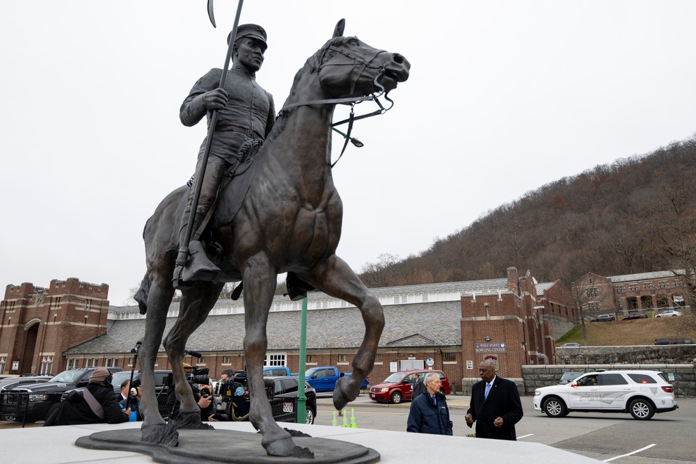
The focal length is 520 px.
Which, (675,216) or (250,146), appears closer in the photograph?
(250,146)

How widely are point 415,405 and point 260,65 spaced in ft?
15.8

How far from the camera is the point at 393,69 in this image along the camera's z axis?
406cm

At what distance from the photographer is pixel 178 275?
14.0 ft

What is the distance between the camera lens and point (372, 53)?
4207 mm

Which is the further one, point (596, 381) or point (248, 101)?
point (596, 381)

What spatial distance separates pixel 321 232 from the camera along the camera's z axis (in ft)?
13.5

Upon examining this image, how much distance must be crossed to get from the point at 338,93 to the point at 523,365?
1324 inches

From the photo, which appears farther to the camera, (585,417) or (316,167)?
(585,417)

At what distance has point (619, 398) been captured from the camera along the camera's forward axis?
1906 centimetres

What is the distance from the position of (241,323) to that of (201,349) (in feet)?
19.7

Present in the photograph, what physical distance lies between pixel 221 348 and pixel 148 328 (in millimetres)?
39926

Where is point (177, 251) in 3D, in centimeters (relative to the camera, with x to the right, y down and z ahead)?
(-158, 18, 484)

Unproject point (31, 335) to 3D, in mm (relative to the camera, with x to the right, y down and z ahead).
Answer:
(-31596, 10358, 52000)

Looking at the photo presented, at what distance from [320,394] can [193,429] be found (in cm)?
2974

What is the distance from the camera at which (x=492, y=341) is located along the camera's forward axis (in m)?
35.3

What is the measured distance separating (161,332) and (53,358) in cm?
5101

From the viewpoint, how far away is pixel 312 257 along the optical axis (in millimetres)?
4160

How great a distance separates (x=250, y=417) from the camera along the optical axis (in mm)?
3697

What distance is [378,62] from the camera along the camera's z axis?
4121mm

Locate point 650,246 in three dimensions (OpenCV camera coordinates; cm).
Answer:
(3870, 187, 6662)

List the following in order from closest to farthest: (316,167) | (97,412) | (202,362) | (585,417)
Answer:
1. (316,167)
2. (97,412)
3. (585,417)
4. (202,362)

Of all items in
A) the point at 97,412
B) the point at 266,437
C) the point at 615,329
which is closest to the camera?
the point at 266,437
